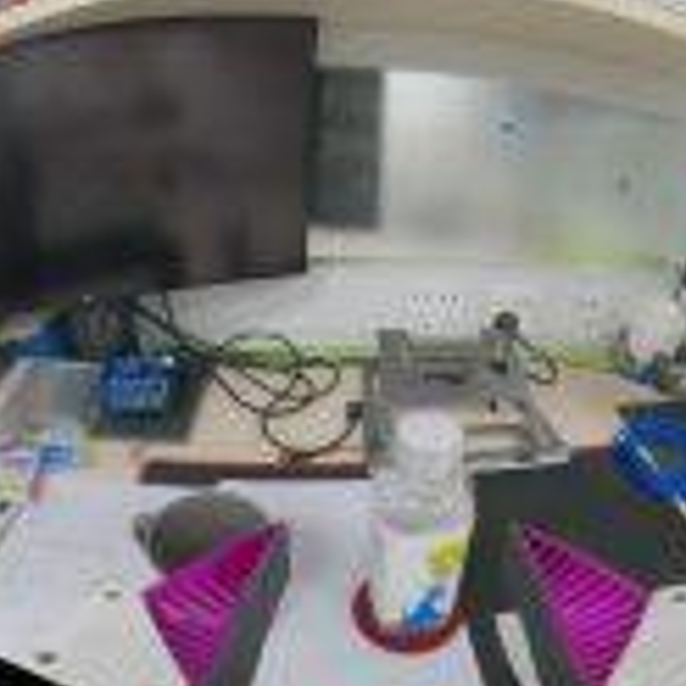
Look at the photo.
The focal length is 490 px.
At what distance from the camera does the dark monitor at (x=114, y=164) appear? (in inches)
18.5
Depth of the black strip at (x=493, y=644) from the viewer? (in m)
0.308
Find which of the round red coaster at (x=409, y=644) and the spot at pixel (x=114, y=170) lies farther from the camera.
spot at pixel (x=114, y=170)
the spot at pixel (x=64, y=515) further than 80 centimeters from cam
no
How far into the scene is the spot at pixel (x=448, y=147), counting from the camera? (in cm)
59.7
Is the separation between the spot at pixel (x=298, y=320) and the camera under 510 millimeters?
no
